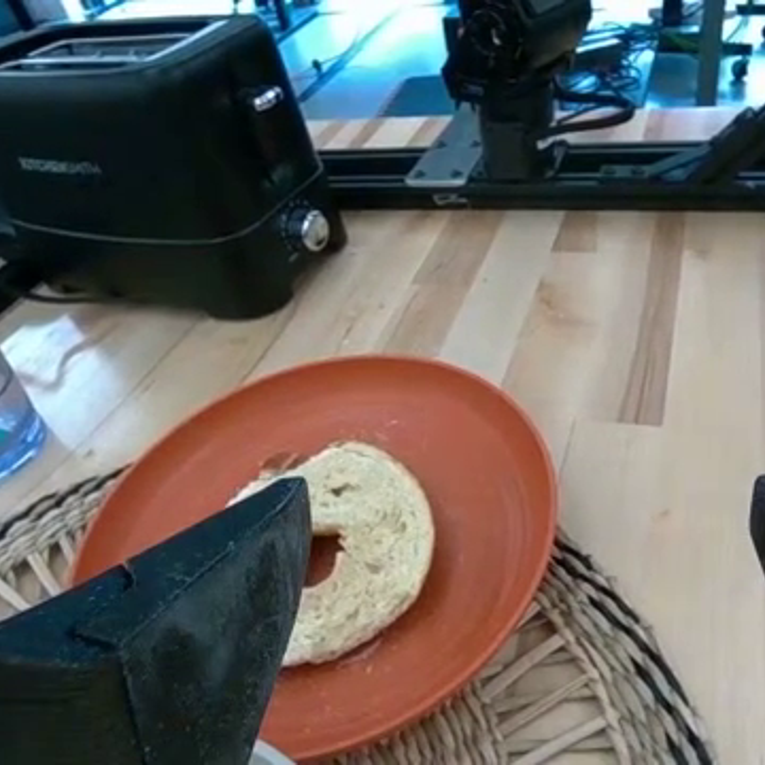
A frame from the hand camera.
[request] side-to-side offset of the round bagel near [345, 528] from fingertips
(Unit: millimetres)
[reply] left by 61
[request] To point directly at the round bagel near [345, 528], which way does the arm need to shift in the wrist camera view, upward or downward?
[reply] down
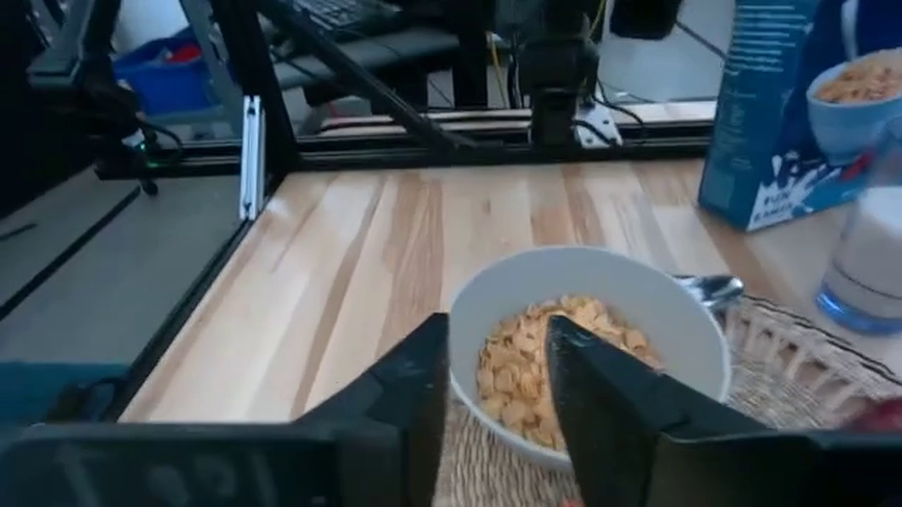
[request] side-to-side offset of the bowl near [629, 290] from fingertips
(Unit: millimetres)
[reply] right by 118
